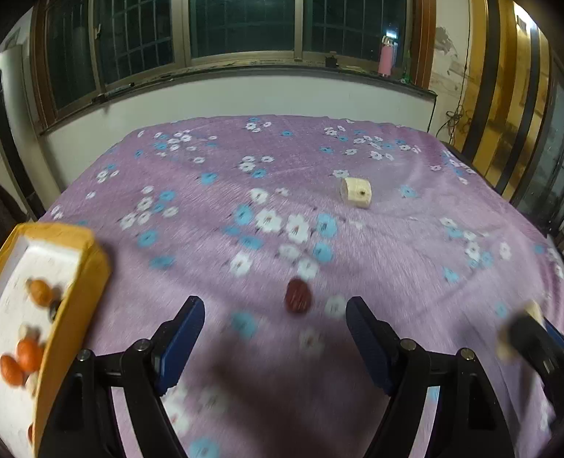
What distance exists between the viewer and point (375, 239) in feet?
0.61

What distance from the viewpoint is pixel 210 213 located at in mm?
228

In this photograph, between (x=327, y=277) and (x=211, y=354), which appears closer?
(x=211, y=354)

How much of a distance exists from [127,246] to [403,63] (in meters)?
1.36

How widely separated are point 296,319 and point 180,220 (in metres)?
0.15

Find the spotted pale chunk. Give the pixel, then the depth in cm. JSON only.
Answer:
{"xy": [356, 192], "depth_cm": 22.3}

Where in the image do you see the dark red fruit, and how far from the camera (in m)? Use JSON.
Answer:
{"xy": [298, 295], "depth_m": 0.151}

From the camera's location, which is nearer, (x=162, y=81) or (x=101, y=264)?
(x=101, y=264)

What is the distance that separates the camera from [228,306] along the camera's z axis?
6.07 inches

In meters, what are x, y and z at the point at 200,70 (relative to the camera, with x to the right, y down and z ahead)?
(-0.387, -0.779, 0.845)

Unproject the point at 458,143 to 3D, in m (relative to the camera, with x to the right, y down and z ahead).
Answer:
(1.047, -0.518, 0.963)

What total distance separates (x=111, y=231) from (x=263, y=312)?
0.20 meters

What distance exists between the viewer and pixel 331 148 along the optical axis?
0.36 metres

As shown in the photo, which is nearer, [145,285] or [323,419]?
[323,419]

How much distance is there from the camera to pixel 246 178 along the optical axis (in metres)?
0.28

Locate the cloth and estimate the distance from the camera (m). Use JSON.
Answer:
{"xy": [406, 247], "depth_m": 0.181}

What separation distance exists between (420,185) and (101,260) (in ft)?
1.28

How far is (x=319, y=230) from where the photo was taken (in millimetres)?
199

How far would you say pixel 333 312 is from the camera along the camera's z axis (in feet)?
0.50

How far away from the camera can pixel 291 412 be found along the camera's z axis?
0.10 m

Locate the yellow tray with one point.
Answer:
(76,283)
